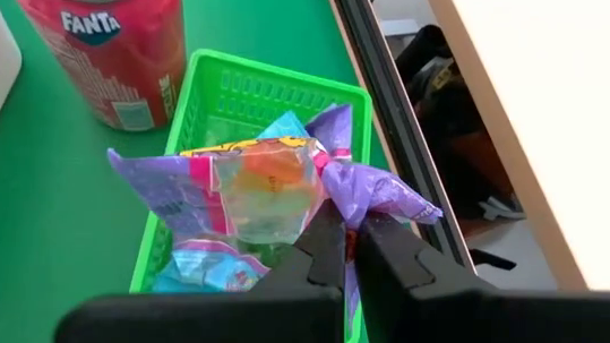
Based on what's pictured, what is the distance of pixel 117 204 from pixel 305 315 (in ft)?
0.749

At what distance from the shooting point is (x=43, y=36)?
0.156m

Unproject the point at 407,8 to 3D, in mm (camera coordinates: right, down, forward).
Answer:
(363, -575, 1274)

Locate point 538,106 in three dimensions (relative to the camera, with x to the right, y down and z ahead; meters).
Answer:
(0.212, -0.059, 0.329)

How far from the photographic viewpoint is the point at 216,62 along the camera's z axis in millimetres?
215

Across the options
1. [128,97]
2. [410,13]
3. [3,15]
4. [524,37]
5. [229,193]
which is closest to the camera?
[229,193]

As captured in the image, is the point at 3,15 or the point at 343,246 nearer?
the point at 343,246

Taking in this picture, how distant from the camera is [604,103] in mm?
355

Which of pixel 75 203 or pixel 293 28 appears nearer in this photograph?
pixel 75 203

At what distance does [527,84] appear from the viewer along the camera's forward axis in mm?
334

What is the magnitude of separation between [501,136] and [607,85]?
14.7 centimetres

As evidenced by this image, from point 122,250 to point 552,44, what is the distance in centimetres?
42.2

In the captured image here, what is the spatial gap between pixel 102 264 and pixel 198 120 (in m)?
0.103

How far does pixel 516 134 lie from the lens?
31.3 cm

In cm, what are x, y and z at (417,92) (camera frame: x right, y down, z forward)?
(26.6, -18.9, 86.7)

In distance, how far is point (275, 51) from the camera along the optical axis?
0.970 ft

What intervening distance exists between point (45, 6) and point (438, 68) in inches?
33.56

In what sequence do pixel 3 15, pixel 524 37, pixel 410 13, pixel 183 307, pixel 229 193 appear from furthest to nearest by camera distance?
pixel 410 13 → pixel 524 37 → pixel 3 15 → pixel 229 193 → pixel 183 307

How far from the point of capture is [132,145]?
0.243 meters

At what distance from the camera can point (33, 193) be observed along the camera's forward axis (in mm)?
219

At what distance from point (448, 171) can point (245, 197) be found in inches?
30.19

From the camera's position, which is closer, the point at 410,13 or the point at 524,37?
the point at 524,37

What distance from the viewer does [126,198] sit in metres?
0.233
